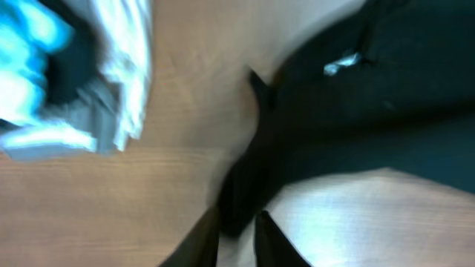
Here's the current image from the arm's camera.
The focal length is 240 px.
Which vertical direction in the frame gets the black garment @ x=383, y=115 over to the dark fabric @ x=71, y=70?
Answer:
up
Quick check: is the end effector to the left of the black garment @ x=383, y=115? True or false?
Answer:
true
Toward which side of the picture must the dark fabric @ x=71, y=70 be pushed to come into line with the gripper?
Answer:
right
